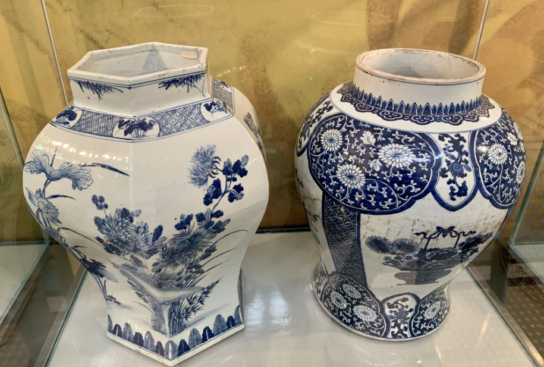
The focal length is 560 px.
Before I go further, how long is the vase neck at [140, 78]? Use a full sentence. -> Taking its longest dimension, the vase neck at [140, 78] measures about 18.1 cm.
Before I go further, how long is the flared foot of vase at [379, 311]? Use a full sentence. -> Taking its longest dimension, the flared foot of vase at [379, 311] measures about 22.0 cm.
How far back from the lens is the vase neck at [140, 78]? Use a full sentence. -> Seen from the camera, the vase neck at [140, 78] lies at a depth of 70.3 cm.
